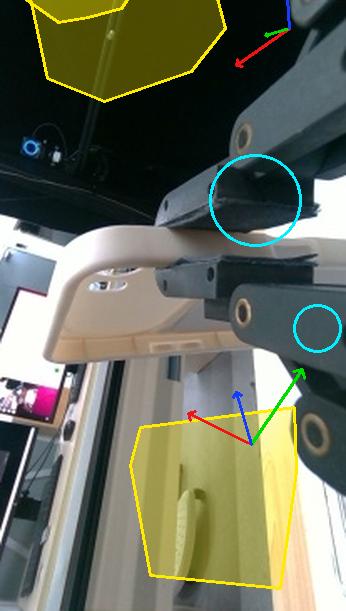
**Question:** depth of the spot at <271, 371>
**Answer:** Maybe 0.54 m.

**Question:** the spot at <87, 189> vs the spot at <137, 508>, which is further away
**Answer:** That would be the spot at <87, 189>.

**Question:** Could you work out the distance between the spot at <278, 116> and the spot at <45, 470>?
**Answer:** Looks like 2.06 m.

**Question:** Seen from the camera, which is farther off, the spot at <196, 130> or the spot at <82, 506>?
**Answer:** The spot at <196, 130> is farther.

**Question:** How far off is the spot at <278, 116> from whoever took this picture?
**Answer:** The depth is 0.06 m.

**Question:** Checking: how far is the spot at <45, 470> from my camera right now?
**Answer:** I'd say 1.82 m.

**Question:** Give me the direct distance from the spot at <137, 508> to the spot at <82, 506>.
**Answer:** Estimated: 0.36 m.

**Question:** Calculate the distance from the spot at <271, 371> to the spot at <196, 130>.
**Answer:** My estimate is 1.19 m.

